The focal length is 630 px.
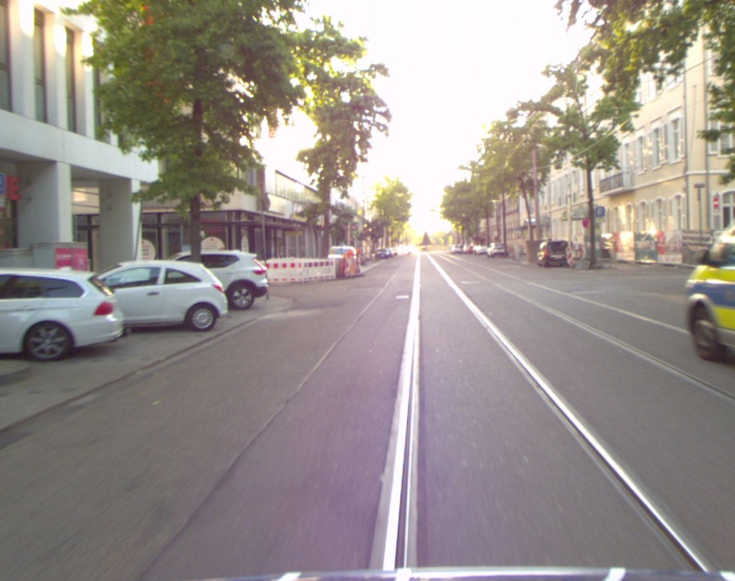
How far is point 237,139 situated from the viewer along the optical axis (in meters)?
15.6

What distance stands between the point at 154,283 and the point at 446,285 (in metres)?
13.6

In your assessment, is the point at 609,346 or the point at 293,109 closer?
the point at 609,346

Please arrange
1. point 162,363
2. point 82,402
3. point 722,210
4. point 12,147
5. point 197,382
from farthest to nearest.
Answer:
point 722,210
point 12,147
point 162,363
point 197,382
point 82,402

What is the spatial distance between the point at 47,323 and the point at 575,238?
1884 inches

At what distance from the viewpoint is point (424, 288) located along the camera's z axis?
24.3m

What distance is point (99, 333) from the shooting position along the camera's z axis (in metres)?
10.3

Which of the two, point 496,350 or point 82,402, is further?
point 496,350

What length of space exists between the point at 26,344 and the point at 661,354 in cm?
946

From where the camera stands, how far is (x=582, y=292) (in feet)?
66.5

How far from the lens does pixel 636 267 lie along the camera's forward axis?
3307cm

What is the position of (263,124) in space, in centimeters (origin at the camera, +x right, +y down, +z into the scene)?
(-241, -395, 1493)

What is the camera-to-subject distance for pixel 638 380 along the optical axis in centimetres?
749

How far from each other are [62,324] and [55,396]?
1.92 metres

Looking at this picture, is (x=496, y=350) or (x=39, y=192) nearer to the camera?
(x=496, y=350)

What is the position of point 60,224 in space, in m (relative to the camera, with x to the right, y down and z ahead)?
(-7.48, -1.66, 15.93)

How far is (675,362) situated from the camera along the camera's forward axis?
28.0 ft

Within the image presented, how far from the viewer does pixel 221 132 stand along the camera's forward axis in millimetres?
13791

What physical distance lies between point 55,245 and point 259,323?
5.36 meters

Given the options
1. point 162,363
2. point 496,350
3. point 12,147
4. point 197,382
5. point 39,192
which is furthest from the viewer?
point 39,192

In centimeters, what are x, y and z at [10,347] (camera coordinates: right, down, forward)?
(-530, 82, 984)

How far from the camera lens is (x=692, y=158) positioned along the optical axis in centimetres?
3066

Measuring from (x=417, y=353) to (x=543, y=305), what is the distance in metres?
7.79
